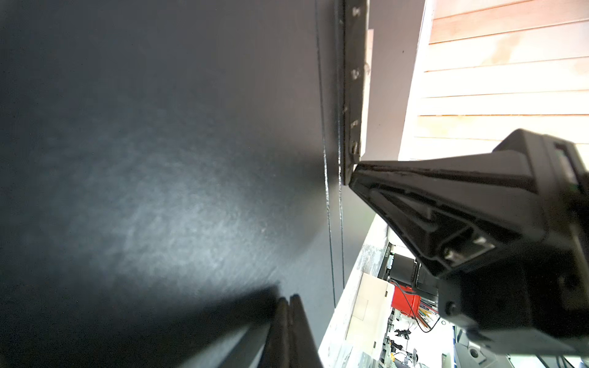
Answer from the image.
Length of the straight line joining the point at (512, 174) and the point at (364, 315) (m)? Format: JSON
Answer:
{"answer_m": 0.237}
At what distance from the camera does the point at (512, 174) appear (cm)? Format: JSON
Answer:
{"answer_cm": 9.4}
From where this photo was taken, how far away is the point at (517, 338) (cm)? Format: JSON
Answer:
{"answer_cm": 9.9}
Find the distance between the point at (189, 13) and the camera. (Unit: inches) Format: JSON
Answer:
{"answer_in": 1.6}
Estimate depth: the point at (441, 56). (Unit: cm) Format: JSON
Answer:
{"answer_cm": 59.8}
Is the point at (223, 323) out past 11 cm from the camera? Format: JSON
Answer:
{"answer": false}
